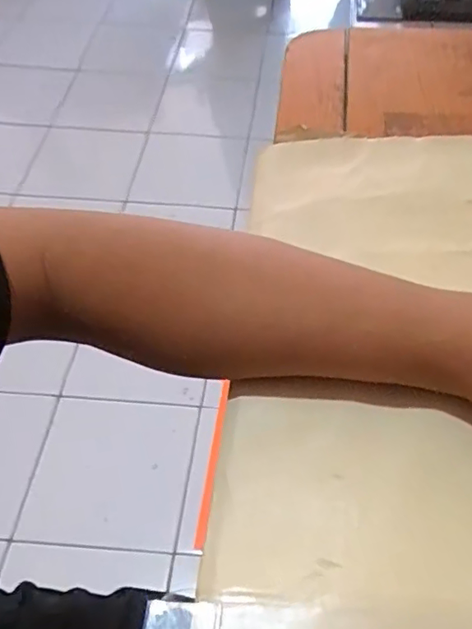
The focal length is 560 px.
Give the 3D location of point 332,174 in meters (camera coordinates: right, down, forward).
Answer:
(0.064, -0.091, 0.365)

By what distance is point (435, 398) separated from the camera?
0.252 m

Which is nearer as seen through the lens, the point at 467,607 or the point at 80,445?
the point at 467,607

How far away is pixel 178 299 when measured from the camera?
0.819 ft

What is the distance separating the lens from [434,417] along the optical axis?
0.251m

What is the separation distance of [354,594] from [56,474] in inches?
41.17

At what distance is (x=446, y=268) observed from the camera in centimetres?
31.0

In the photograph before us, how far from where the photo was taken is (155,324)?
25.4 centimetres

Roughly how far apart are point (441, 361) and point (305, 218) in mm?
147

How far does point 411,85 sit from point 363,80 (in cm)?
3.7

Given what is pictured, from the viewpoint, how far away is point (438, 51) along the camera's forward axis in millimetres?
455

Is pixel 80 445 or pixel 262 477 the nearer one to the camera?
pixel 262 477

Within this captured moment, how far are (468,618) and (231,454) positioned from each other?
11.9 cm

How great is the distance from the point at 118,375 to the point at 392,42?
3.038 feet

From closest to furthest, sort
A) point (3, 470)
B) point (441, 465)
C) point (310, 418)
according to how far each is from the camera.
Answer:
point (441, 465) → point (310, 418) → point (3, 470)

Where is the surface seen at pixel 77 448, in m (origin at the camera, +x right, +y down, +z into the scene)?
(-0.329, 0.283, 1.187)

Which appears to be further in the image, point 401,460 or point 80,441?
point 80,441

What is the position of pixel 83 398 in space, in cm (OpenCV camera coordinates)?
(-33.3, 18.8, 125.5)

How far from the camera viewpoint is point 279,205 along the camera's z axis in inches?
13.89

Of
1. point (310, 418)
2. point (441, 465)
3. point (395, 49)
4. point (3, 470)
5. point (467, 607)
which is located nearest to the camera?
point (467, 607)

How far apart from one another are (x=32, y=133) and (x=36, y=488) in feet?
4.515

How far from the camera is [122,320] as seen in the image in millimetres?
258

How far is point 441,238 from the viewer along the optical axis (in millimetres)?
321
